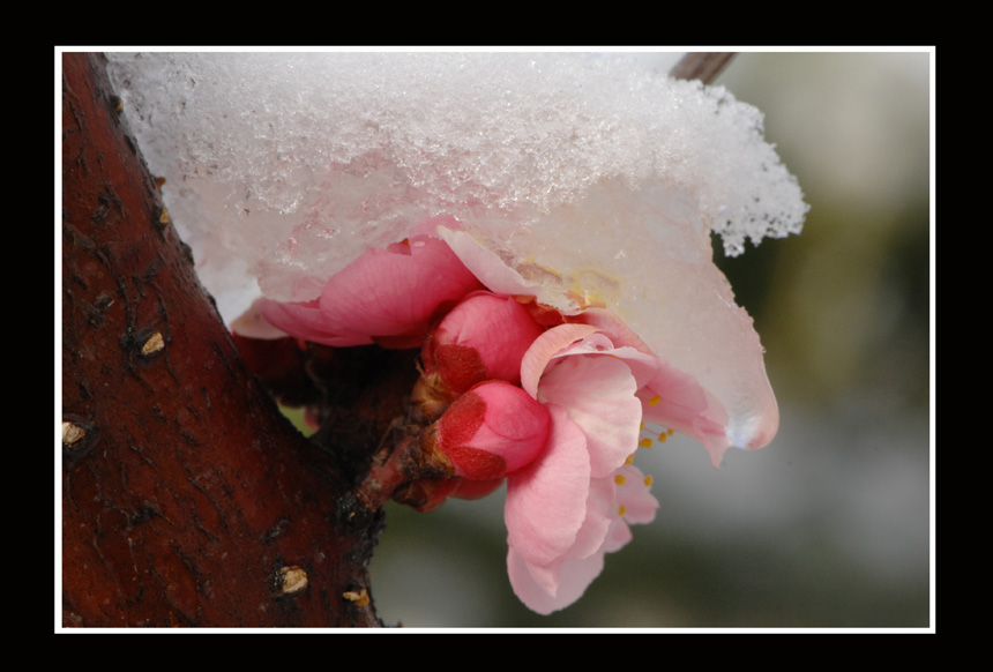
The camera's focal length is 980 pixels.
Question: Estimate the distance between the camera and the tree branch at (x=178, y=423). (Unit: millimeters) Just the number.
Answer: 84

Question: What's the depth to the pink flower petal at (x=395, y=289) (millimeters)? Just the number.
Answer: 86

Question: I want to know how far the flower bud at (x=480, y=342) is from the camera. (Unit: millimeters) Just the number.
Answer: 85

Question: Pixel (x=140, y=505) from the pink flower petal at (x=395, y=289), distance (millimeters)? Just the number.
Answer: 28

Question: How far is pixel (x=189, y=389) from me, looking through this camera (millimeters)? Just the number.
Answer: 85

